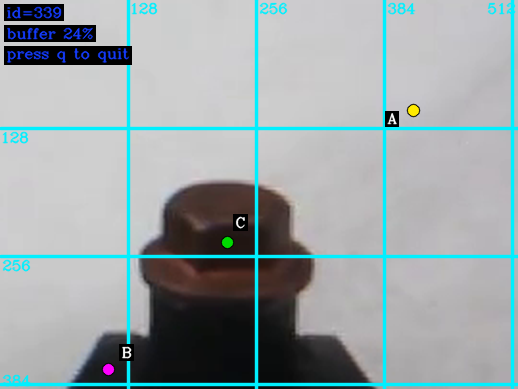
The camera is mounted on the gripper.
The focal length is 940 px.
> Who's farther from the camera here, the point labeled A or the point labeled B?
point labeled A
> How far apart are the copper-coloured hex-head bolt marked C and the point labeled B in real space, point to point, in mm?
19
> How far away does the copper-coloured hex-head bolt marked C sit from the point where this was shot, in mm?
104
